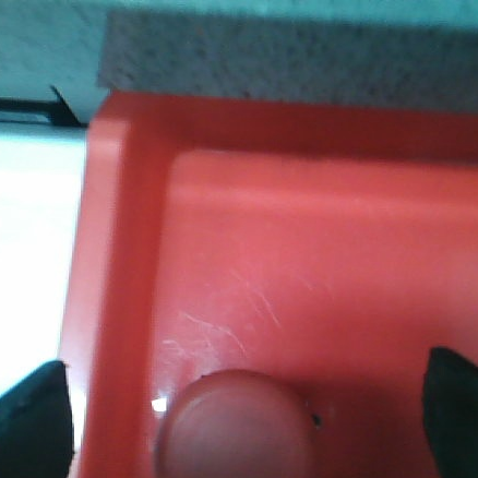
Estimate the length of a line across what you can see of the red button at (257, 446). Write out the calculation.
Physical size ~ 3.6 cm
Edge pixels: (155, 446), (314, 446)
Size in the image = 314 - 155 = 159 px
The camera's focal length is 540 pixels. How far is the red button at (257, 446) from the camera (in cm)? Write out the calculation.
Distance from the camera = focal length * physical size / size in the image = 540 * 3.6 / 159 = 12.2 cm
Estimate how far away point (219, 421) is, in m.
0.122
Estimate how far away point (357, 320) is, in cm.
20.3
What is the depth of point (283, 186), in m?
0.214
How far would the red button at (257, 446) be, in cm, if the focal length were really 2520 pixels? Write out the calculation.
Distance from the camera = focal length * physical size / size in the image = 2520 * 3.6 / 159 = 57.1 cm
